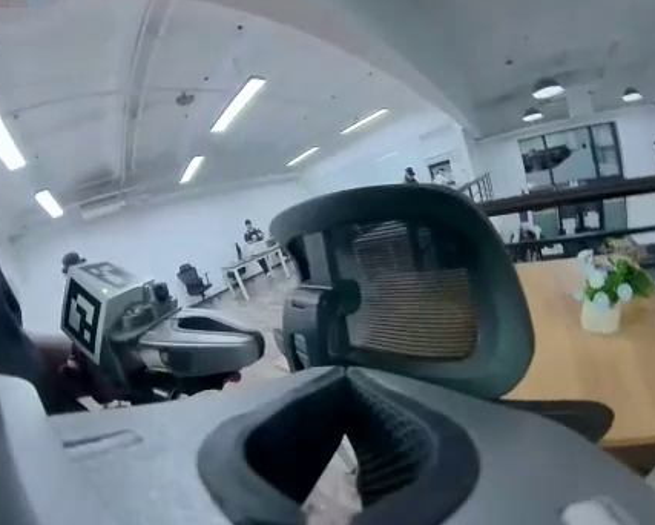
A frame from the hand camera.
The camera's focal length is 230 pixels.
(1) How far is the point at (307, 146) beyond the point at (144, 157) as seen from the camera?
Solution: Roughly 6.7 ft farther from the camera.
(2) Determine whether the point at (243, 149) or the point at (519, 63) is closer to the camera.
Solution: The point at (519, 63) is the nearer one.
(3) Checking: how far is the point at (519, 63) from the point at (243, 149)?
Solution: approx 22.1 ft
